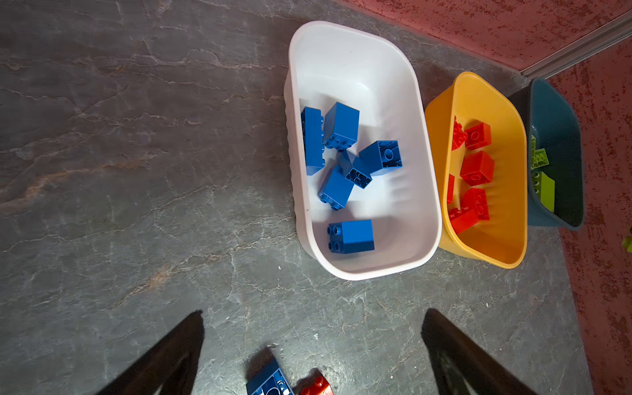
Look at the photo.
[INFO] the blue brick @ column 352, row 233 z-depth: 0.238 metres
[INFO] the blue brick @ column 352, row 233 end-to-end length: 0.048 metres
[INFO] the green brick @ column 543, row 181 distance from viewpoint: 0.411 metres
